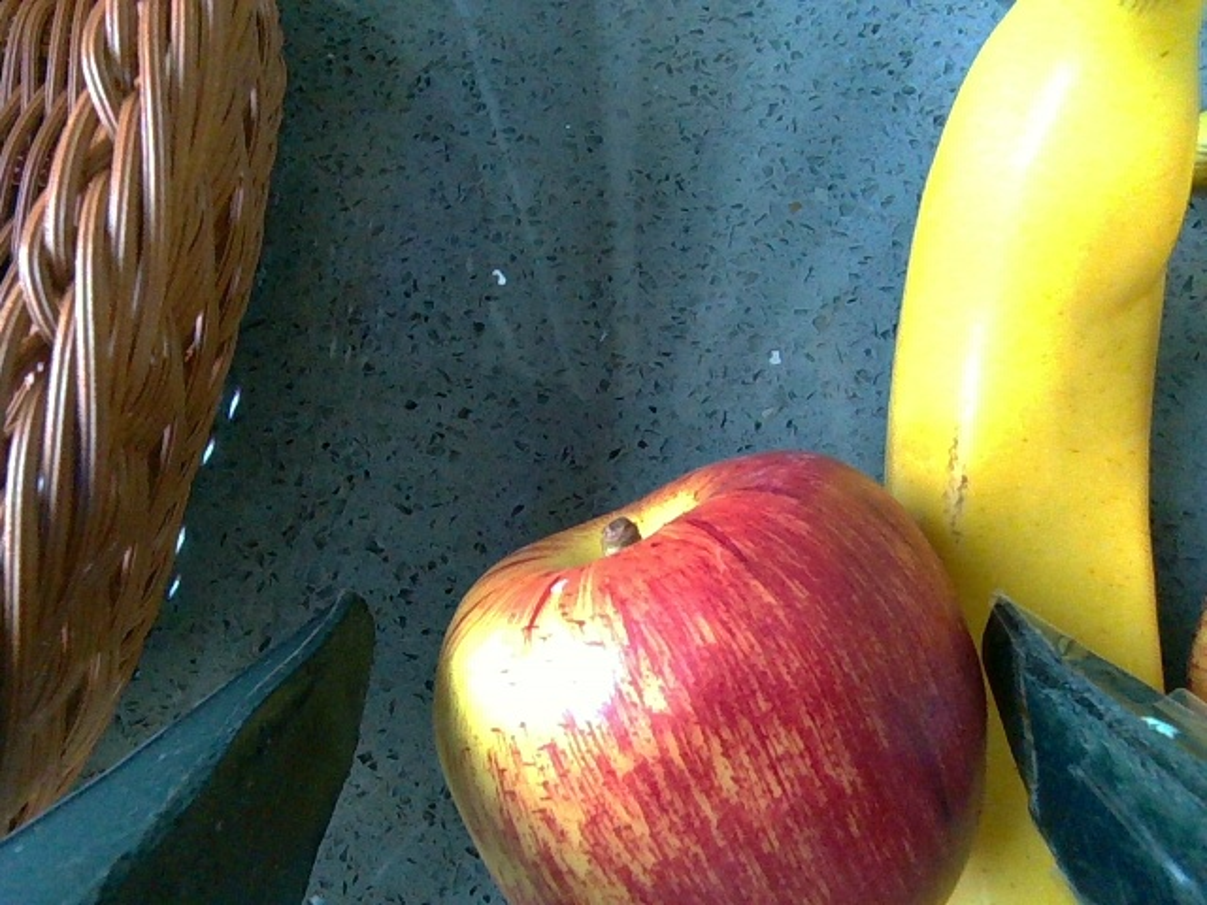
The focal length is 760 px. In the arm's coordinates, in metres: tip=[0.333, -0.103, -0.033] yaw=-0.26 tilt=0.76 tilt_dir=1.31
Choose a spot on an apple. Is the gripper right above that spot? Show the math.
Apple: at (717, 681)
Where the gripper would land: (668, 620)
Gap right in the image: about 0.003 m
Gap up in the image: about -0.007 m
Image right, in the arm's axes = (cos(yaw), sin(yaw)) = (cos(-0.26), sin(-0.26)) = (0.966, -0.257)
Image up, in the arm's axes = (-sin(yaw), cos(yaw)) = (0.257, 0.966)
Move = gap right * image right + gap up * image up = 0.003 * (0.966, -0.257) + (-0.007) * (0.257, 0.966) = (0.001, -0.008) m
Target = tip + move = (0.333, -0.103) + (0.001, -0.008) = (0.334, -0.111) m
Length of the move = sqrt(0.001^2 + (-0.008)^2) = 0.008 m
Lined up (within 0.02 m)? 0.008 < 0.02, so yes
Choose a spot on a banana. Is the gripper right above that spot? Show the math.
Banana: at (1047, 378)
Where the gripper would land: (668, 620)
Gap right in the image: about 0.057 m
Gap up in the image: about 0.037 m
Image right, in the arm's axes = (cos(yaw), sin(yaw)) = (cos(-0.26), sin(-0.26)) = (0.966, -0.257)
Image up, in the arm's axes = (-sin(yaw), cos(yaw)) = (0.257, 0.966)
Move = gap right * image right + gap up * image up = 0.057 * (0.966, -0.257) + 0.037 * (0.257, 0.966) = (0.065, 0.021) m
Target = tip + move = (0.333, -0.103) + (0.065, 0.021) = (0.398, -0.082) m
Length of the move = sqrt(0.065^2 + 0.021^2) = 0.068 m
Lined up (within 0.02 m)? 0.068 >= 0.02, so no
